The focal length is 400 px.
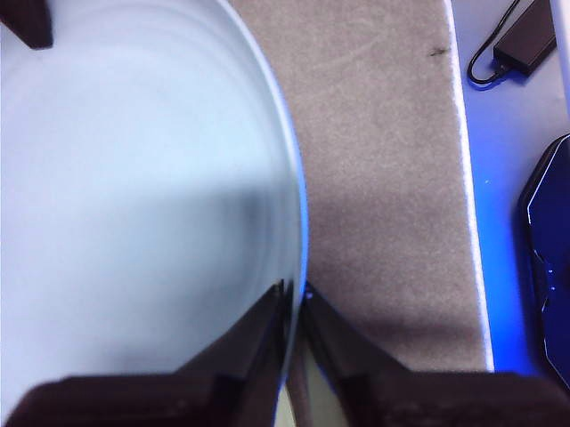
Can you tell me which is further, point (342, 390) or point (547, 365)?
point (547, 365)

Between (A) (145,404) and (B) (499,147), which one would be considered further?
(B) (499,147)

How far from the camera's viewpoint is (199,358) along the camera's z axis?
0.084 m

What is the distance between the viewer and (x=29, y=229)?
0.181m

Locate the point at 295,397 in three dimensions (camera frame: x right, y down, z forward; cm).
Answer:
(0.2, 10.3, 22.9)

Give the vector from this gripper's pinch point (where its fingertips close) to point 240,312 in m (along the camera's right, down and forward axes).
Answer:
(-0.019, 0.011, 0.021)

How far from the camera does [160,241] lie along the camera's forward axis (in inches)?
6.60

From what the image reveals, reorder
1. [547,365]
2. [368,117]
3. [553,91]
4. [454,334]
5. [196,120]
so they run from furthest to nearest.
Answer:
[553,91] > [547,365] > [368,117] > [454,334] > [196,120]

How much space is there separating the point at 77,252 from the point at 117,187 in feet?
0.111

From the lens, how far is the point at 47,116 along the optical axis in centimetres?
17.9

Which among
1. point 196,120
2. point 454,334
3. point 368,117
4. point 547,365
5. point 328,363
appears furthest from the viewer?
point 547,365

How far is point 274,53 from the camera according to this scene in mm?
280

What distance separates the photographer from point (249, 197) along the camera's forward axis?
15.5 cm

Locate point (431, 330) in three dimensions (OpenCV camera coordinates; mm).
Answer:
(73, 61, 212)

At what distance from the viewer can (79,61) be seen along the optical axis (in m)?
0.175

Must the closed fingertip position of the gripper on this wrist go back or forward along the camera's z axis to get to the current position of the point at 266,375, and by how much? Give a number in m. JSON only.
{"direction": "back", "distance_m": 0.045}

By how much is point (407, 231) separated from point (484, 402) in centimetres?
17.7

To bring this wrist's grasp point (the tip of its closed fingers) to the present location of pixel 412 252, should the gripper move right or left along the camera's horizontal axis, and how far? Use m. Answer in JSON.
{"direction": "right", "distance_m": 0.066}

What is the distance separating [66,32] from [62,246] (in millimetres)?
93

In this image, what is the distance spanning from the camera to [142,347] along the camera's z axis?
167 mm

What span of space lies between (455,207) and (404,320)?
0.217 feet

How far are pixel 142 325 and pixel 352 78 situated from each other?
18.3 centimetres

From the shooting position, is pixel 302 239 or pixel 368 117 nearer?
pixel 302 239

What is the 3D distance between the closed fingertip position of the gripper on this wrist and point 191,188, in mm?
63

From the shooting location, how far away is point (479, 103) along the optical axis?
886 mm

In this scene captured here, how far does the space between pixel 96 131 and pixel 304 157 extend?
0.125 m

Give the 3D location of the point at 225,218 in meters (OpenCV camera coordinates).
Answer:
(-0.026, 0.002, 0.159)
